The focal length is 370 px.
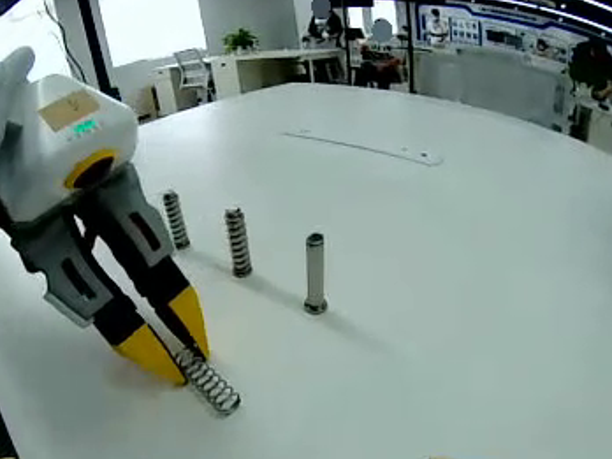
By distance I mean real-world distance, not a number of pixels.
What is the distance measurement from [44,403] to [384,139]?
0.605 metres

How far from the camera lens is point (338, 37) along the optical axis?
397.6cm

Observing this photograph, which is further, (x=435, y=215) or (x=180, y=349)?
(x=435, y=215)

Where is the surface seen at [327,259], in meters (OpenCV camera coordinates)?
(0.019, 0.025, 0.317)

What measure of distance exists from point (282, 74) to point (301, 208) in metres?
4.136

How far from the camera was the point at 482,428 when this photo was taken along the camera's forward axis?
173 mm

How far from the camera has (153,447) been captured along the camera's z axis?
0.162 metres

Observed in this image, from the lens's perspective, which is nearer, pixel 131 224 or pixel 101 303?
pixel 101 303

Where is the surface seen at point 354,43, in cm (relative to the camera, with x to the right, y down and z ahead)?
(64.2, -213.0, 386.0)

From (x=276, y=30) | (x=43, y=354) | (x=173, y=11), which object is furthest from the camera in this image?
(x=276, y=30)

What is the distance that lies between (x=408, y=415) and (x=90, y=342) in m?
0.225

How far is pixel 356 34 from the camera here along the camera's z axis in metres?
3.792

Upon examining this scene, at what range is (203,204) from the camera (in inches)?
16.65

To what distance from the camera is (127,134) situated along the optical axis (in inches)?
5.88

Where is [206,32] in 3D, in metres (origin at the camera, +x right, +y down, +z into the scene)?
(-1.274, -2.972, 4.819)

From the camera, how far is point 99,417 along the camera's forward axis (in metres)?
0.175

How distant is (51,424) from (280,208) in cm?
30.5

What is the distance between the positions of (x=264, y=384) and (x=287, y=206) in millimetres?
233

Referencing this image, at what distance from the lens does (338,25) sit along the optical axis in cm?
392.1

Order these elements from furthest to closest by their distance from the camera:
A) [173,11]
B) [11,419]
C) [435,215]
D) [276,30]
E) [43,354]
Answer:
[276,30] > [173,11] > [435,215] > [43,354] > [11,419]

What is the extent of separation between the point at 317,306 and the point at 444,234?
16.7cm

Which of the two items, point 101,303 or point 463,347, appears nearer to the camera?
point 101,303

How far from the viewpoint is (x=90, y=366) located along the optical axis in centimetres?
20.9
